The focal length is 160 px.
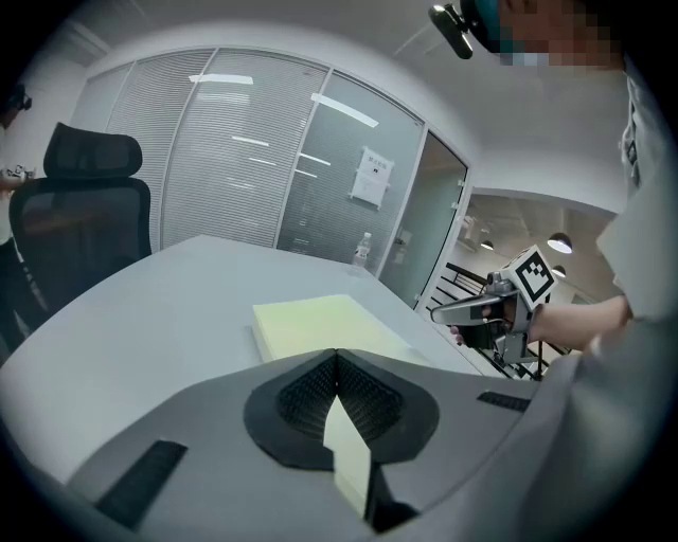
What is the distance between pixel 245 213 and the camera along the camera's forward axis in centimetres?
114.0

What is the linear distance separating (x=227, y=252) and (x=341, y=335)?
60.9 centimetres

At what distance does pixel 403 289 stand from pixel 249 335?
2.290m

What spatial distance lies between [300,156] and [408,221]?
4.600ft

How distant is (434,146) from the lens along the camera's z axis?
141.2 cm

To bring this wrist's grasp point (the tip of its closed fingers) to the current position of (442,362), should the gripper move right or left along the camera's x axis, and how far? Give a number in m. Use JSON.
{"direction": "right", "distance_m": 0.266}

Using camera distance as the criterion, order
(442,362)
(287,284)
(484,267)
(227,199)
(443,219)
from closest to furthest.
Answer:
(442,362) < (287,284) < (227,199) < (443,219) < (484,267)

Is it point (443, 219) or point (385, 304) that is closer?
point (385, 304)

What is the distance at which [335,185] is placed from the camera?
49.70 inches

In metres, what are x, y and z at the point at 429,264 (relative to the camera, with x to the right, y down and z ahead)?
(1.264, -0.107, 1.992)

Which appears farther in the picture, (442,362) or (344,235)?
(344,235)

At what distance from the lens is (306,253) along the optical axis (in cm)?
142.5

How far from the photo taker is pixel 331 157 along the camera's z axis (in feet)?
3.805

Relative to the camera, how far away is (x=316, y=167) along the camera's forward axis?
116.7 cm

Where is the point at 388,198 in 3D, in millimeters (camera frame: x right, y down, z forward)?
(498, -709, 1418)

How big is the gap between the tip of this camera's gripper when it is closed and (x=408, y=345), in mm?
239

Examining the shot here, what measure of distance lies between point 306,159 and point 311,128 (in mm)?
272

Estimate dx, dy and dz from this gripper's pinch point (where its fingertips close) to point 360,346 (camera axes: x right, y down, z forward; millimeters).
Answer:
(33, 72, 143)

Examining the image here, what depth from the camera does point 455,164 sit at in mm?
1549

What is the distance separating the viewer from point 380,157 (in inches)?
49.22

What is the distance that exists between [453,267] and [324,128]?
2.215 m

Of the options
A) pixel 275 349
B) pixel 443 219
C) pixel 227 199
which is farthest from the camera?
pixel 443 219

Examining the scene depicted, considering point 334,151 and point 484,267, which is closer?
point 334,151

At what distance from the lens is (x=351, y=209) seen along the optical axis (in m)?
1.374

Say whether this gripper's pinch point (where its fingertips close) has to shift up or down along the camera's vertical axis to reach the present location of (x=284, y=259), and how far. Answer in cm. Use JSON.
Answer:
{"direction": "up", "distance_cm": 11.1}

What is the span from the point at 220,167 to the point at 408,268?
2.352 m

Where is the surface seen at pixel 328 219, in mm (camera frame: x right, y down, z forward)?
(-66, -460, 1360)
